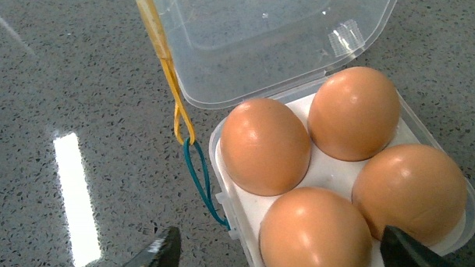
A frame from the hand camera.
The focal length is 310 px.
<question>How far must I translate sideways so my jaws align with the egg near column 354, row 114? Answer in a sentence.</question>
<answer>Taken left-right from the claw, the egg near column 354, row 114 is located 3.8 cm right.</answer>
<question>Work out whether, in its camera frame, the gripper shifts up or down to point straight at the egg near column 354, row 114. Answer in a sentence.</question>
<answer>Pointing the TCP at the egg near column 354, row 114 means moving it in the image up.</answer>
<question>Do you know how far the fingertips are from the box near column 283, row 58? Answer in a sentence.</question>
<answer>The gap between the jaw tips and the box near column 283, row 58 is about 11.7 cm.</answer>
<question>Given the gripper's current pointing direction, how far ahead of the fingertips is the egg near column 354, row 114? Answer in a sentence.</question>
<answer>Projected onto the approach axis, the distance from the fingertips to the egg near column 354, row 114 comes to 5.4 cm.</answer>
